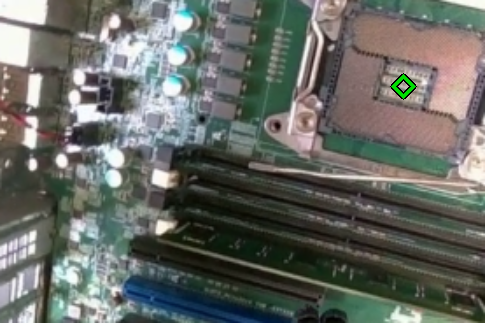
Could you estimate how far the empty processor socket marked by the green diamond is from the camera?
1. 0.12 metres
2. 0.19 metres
2.
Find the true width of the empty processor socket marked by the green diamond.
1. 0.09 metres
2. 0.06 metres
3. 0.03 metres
2.
